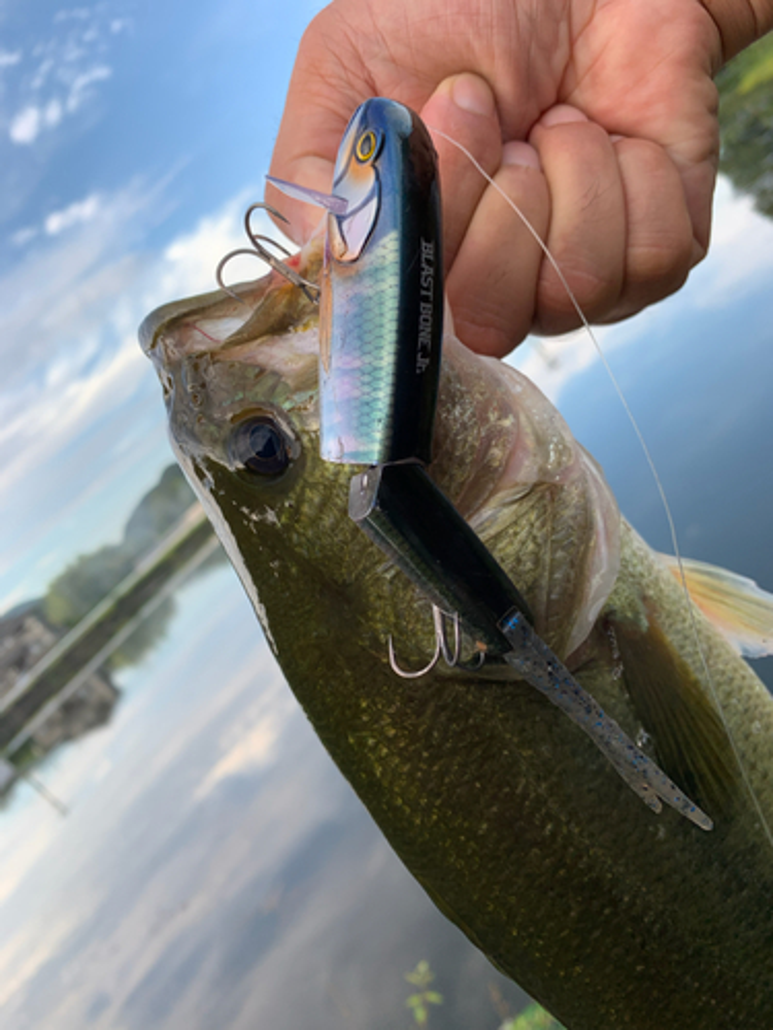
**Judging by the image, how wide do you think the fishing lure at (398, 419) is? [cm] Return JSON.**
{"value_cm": 2.1}

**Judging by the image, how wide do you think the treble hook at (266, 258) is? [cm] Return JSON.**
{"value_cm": 1.9}

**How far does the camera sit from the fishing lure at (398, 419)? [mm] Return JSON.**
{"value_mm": 133}

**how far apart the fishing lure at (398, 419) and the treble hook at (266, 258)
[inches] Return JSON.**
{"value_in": 1.9}

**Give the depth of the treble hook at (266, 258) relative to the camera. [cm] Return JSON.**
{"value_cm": 15.6}

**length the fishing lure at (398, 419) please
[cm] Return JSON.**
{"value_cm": 12.5}

